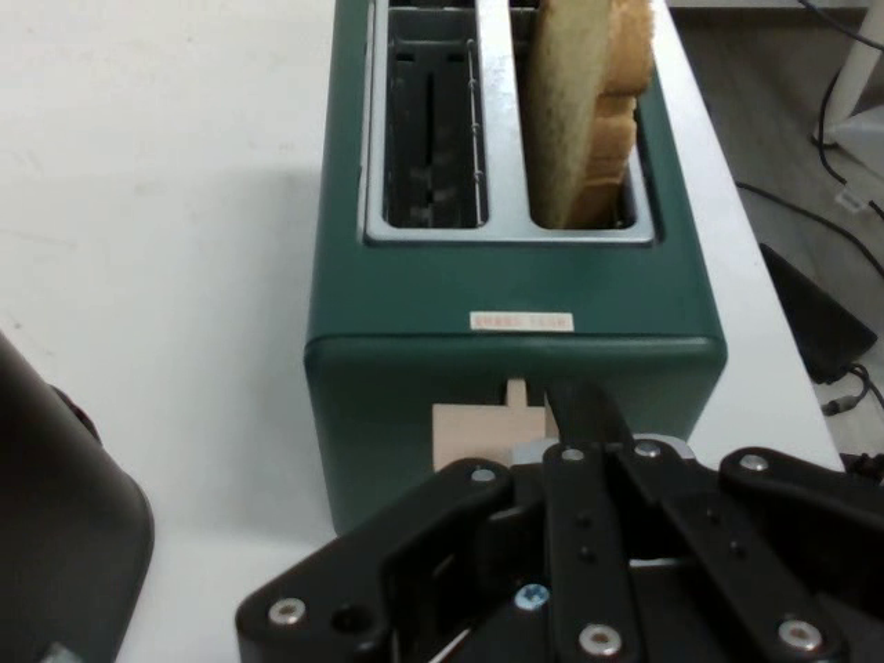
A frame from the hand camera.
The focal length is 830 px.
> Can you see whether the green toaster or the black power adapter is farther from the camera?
The black power adapter, it's more distant.
